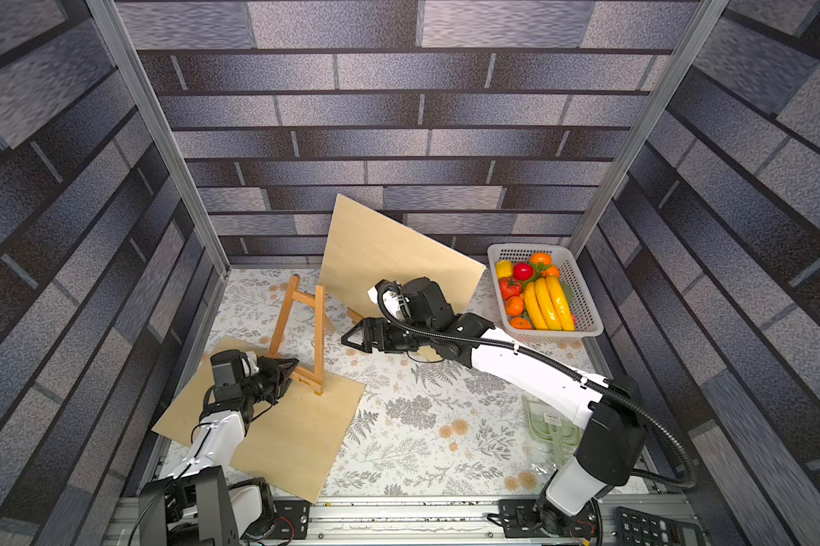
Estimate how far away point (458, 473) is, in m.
0.820
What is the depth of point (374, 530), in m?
0.750
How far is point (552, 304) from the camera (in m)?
1.007
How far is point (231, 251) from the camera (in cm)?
123.4
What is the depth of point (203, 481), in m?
0.431
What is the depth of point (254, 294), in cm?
116.2
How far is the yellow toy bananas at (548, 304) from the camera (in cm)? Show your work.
Physical size ≈ 15.5 cm
Edge pixels: (542, 277), (554, 330)
Apparent size = √((554 − 542)² + (330 − 277)²) = 54 px
Focal length ≈ 360 px
Distance = focal length × physical size / apparent size = 360 × 15.5 / 54 = 103.3 cm
